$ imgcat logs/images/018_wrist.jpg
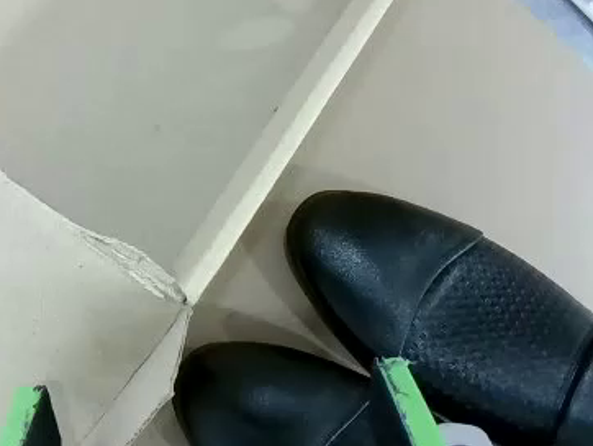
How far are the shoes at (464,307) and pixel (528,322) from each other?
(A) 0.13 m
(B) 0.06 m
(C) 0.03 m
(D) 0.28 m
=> (C) 0.03 m
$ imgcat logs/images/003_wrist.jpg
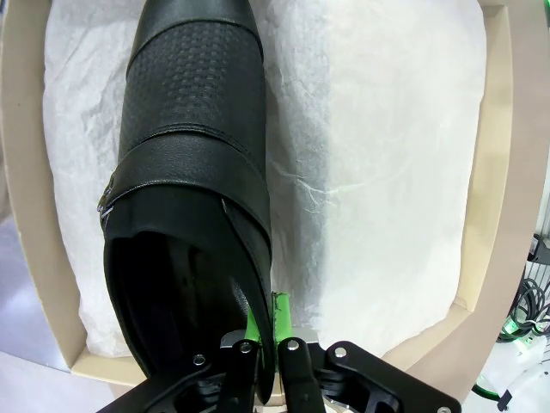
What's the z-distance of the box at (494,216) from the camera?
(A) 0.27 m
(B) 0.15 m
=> (A) 0.27 m
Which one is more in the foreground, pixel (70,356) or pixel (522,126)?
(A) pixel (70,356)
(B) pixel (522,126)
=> (A) pixel (70,356)
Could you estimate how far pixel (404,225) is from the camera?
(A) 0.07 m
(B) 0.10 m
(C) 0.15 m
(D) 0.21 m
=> (D) 0.21 m
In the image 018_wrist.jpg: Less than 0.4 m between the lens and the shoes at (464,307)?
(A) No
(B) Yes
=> (B) Yes
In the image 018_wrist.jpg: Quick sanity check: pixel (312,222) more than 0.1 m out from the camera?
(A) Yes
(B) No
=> (A) Yes
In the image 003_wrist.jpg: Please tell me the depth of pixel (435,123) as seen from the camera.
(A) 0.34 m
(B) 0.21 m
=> (B) 0.21 m
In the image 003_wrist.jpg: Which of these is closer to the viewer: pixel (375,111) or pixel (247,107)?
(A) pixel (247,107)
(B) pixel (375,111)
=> (A) pixel (247,107)
